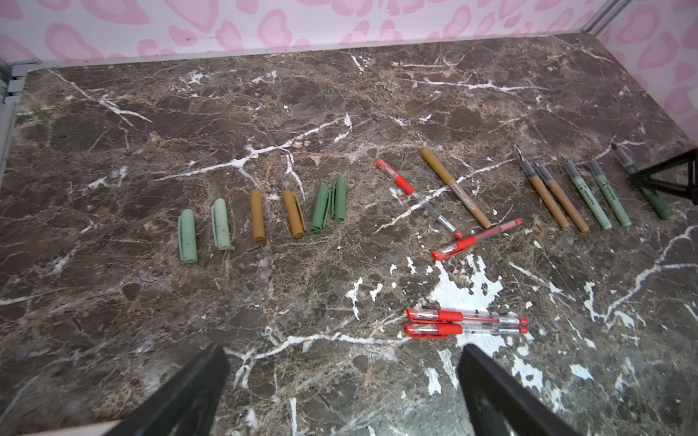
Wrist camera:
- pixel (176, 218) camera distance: 29 cm.
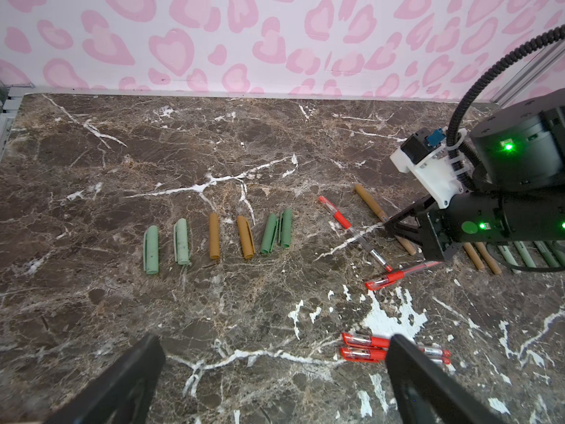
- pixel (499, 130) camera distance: 21 cm.
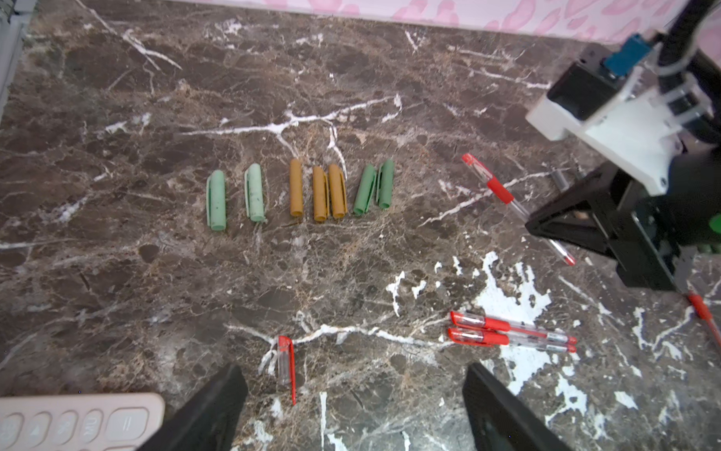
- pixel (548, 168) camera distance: 40 cm.
